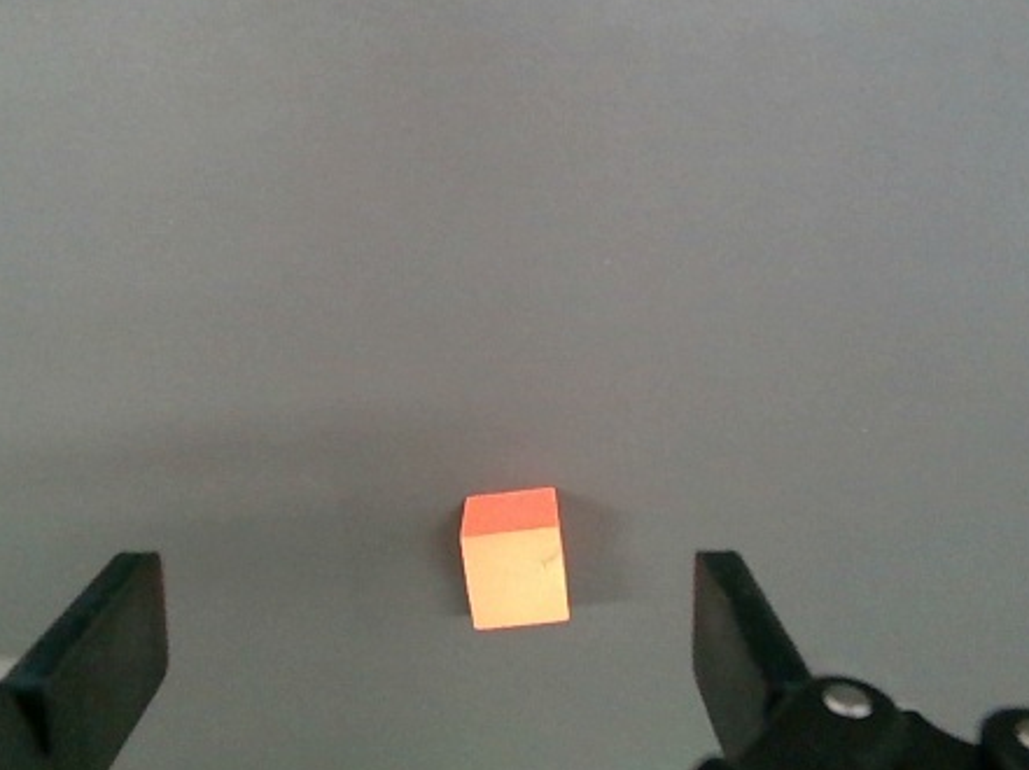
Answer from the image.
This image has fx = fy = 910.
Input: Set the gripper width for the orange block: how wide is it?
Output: About 59 millimeters.
